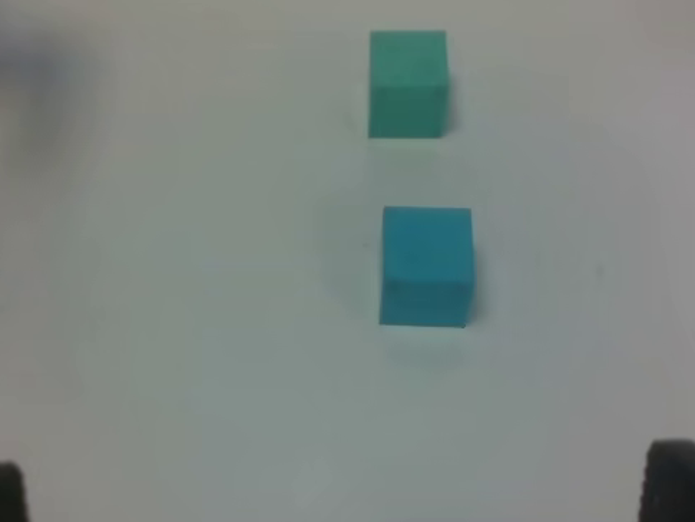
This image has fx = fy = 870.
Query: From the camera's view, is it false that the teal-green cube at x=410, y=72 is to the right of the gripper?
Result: no
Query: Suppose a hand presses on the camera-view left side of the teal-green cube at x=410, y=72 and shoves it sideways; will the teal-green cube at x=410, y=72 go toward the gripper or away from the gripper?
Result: away from the gripper
